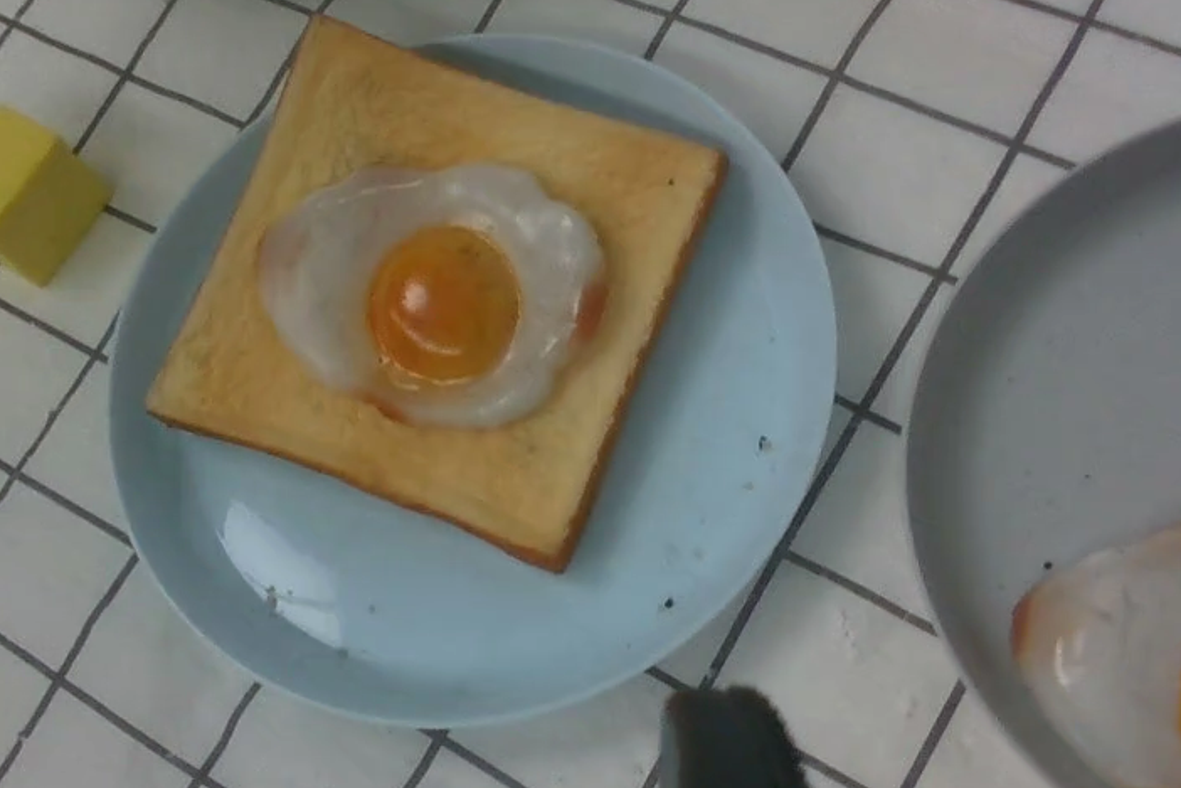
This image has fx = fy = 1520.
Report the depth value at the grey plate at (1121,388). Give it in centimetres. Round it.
36
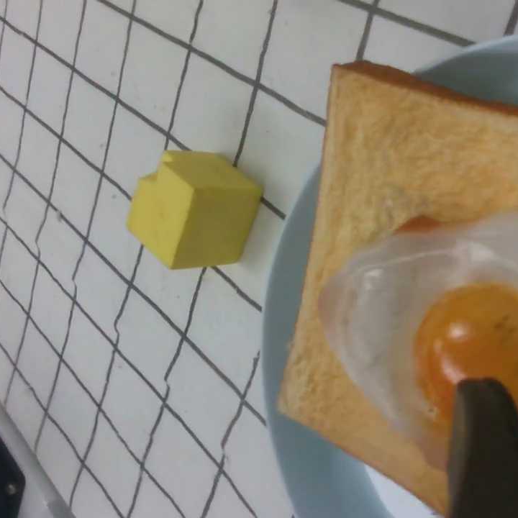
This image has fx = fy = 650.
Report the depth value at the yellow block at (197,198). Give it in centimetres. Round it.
25
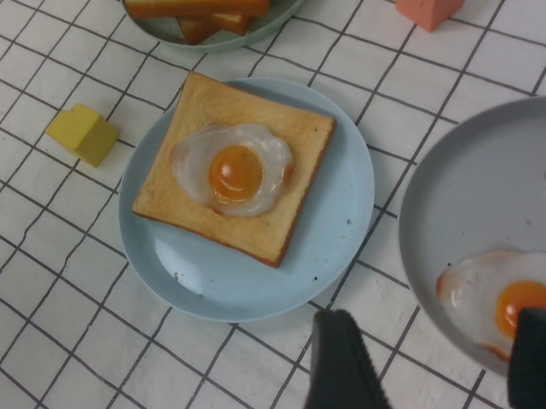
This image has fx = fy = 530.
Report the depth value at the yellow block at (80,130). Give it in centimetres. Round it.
43
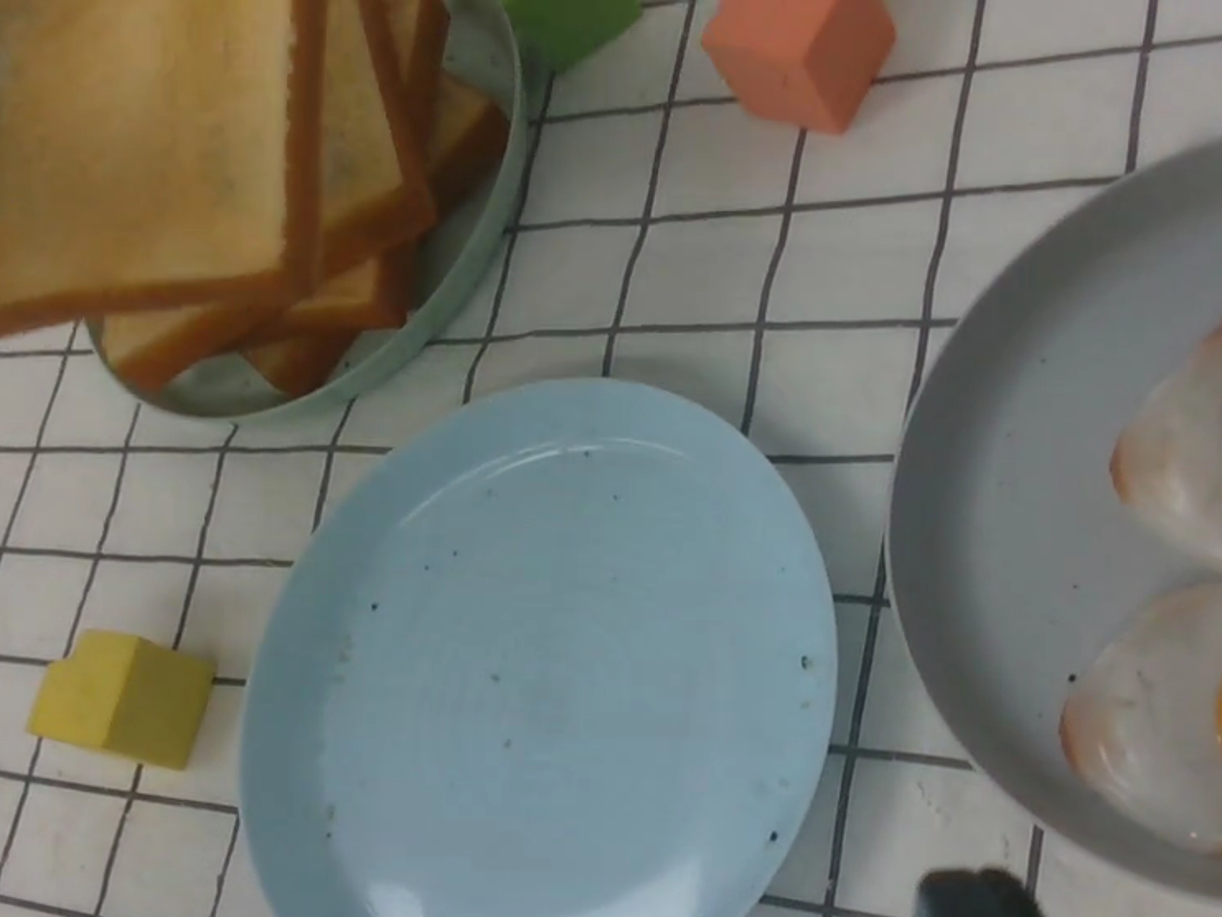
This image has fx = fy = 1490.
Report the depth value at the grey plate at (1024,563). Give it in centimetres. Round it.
37
